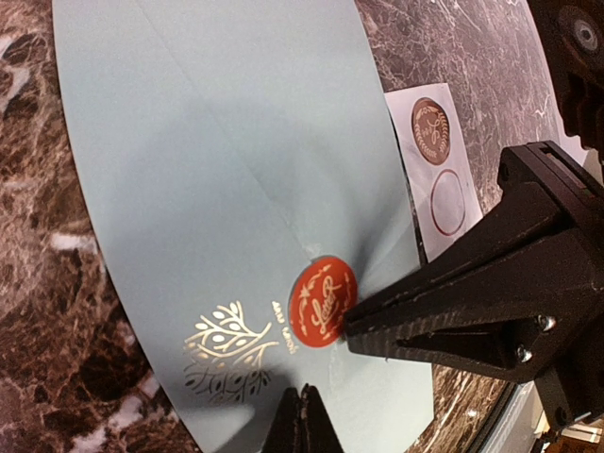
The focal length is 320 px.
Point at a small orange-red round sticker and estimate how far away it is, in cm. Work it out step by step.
Position in the image: (324, 293)
Opposite edges: (303, 342), (341, 259)
Apparent span = sqrt((341 - 303)^2 + (342 - 259)^2) = 91 px
Actual span ≈ 2.9 cm
Distance from the camera = focal length * actual span / apparent span = 320 * 2.9 / 91 = 10.2 cm
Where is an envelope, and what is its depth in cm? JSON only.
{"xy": [236, 153], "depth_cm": 8.4}
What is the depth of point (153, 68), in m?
0.070
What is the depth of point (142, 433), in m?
0.068
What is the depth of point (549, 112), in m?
0.376
